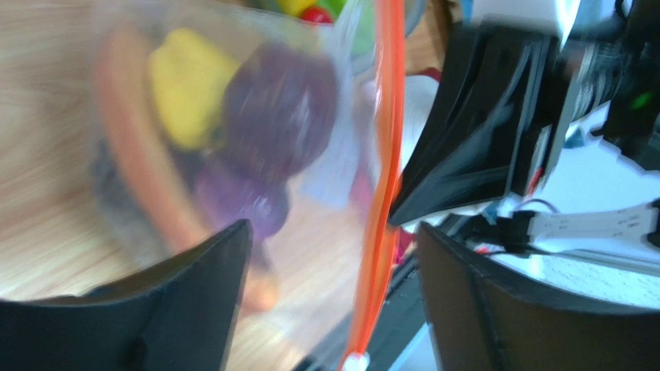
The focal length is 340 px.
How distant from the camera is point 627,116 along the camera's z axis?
0.743 ft

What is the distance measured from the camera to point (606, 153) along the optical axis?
0.772m

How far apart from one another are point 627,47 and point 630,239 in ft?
1.165

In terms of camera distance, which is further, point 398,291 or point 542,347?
point 398,291

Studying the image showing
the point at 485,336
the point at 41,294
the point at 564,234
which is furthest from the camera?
the point at 564,234

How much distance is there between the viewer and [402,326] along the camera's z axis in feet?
1.670

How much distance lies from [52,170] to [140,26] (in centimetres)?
14.1

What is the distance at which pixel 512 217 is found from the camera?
2.143 ft

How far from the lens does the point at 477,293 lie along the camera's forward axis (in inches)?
3.46

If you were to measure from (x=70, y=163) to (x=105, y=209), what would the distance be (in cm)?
4.5

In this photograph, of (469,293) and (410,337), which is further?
(410,337)

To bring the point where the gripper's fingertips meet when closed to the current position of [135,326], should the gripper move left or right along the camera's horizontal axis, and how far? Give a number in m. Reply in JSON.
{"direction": "left", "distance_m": 0.038}

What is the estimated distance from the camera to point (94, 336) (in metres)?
0.054

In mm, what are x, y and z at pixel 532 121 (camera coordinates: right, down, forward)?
(113, -39, 190)

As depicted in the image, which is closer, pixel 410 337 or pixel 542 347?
pixel 542 347

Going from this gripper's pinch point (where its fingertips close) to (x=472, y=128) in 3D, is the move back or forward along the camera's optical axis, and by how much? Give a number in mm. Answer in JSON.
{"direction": "forward", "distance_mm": 33}

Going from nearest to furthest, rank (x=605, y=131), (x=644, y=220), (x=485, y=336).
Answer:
(x=485, y=336)
(x=605, y=131)
(x=644, y=220)

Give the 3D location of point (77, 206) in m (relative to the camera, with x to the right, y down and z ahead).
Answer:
(-0.211, 0.015, 0.272)

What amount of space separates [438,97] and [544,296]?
0.149m

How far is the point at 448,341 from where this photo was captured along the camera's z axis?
0.110 meters

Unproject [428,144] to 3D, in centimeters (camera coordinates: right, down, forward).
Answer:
(5.6, -2.6, 19.8)

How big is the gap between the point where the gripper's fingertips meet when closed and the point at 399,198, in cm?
6.5

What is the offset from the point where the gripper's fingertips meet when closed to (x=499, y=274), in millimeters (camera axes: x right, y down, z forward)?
(46, 5, -58)

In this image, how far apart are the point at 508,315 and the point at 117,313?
0.078 metres

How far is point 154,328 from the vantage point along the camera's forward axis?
0.072 meters

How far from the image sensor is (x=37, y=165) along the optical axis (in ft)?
0.834

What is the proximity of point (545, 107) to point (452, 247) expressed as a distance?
0.125 m
